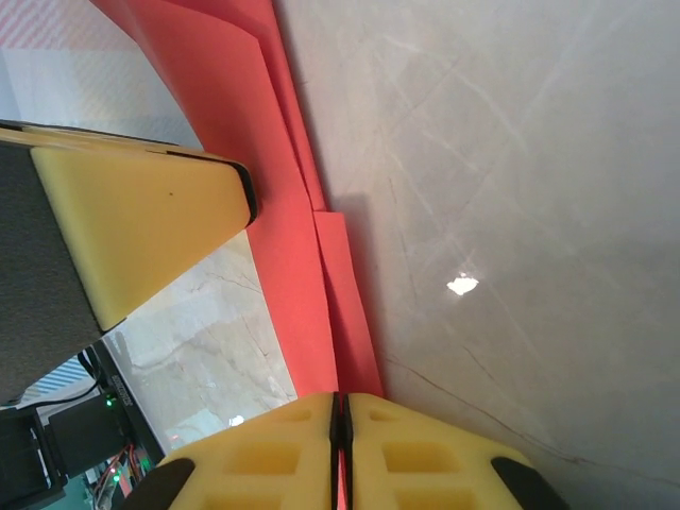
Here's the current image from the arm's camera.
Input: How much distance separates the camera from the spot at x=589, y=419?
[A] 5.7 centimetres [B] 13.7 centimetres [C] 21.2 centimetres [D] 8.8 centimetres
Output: A
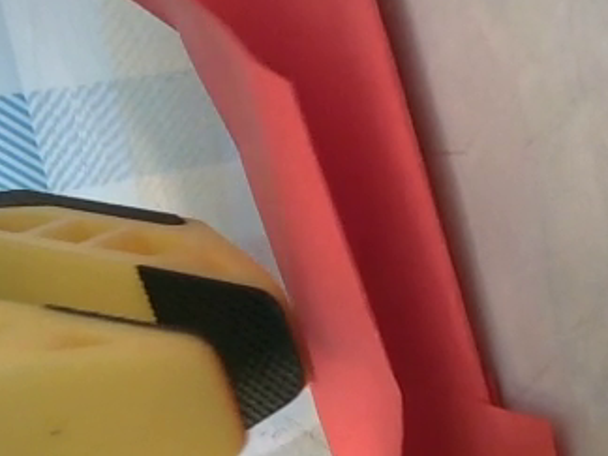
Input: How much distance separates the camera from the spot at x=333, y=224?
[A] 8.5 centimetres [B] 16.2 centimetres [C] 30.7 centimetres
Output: A
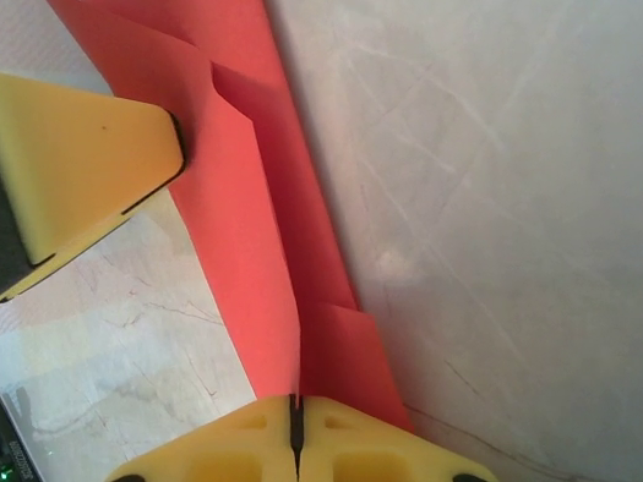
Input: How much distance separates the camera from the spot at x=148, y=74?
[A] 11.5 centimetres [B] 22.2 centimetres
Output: A
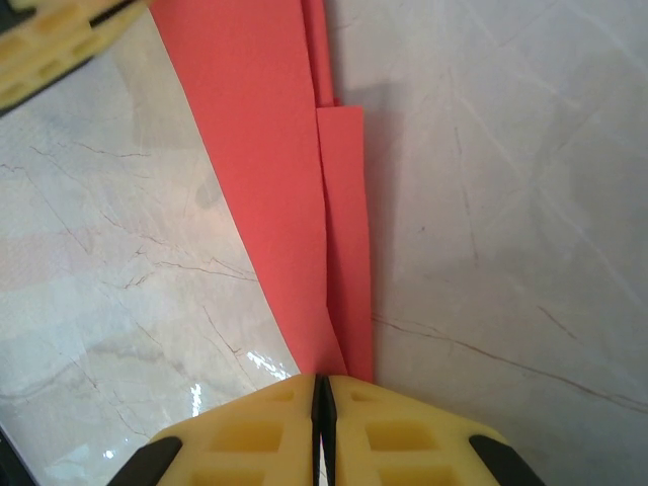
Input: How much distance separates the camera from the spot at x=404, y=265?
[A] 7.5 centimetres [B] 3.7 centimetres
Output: A
